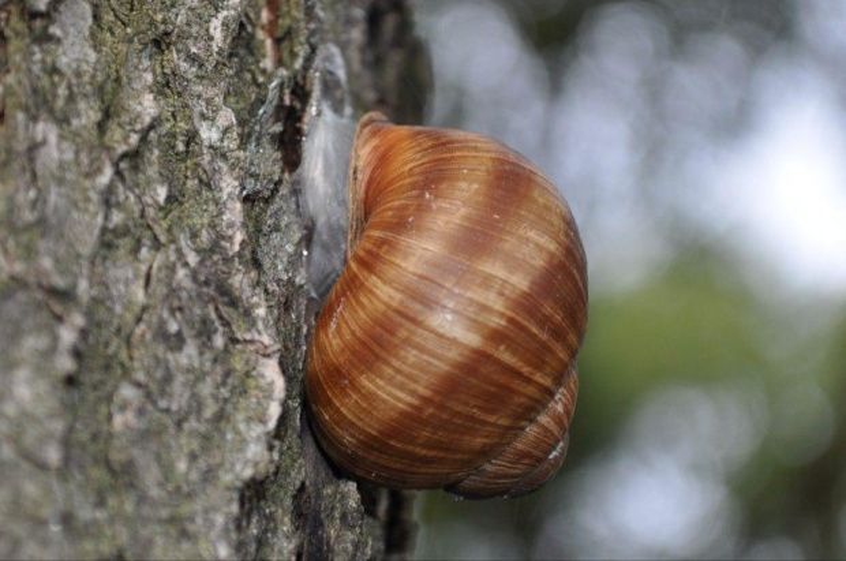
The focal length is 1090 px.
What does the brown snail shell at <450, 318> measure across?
Close to 3.9 cm.
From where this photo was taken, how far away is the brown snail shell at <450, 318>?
That's 11.4 cm.
